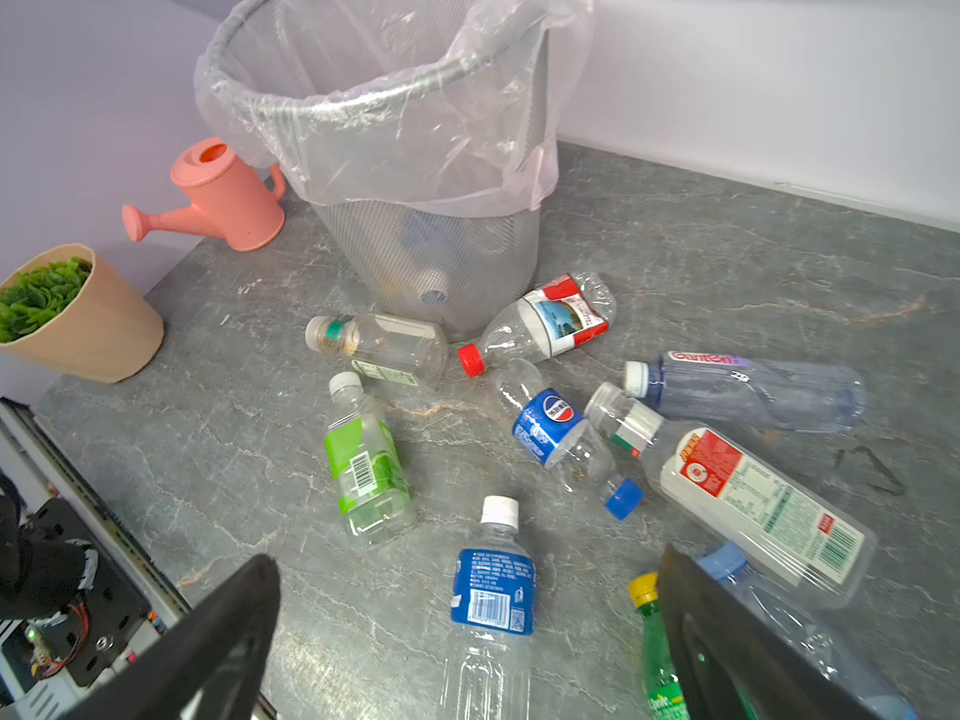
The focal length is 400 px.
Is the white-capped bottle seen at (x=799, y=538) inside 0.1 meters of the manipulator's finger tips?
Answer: no
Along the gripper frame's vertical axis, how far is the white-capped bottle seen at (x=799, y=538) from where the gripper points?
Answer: down by 0.147 meters
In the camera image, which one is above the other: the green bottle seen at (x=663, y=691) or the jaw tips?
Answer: the jaw tips
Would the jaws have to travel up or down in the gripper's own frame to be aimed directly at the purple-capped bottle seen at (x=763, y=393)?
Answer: down
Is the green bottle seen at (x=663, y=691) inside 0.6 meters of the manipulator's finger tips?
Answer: yes
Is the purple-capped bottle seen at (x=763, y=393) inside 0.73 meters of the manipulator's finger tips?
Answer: yes
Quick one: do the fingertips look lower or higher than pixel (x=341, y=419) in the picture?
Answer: lower
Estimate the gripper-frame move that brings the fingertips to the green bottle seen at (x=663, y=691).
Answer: right by 0.128 meters, down by 0.216 meters, forward by 0.077 meters
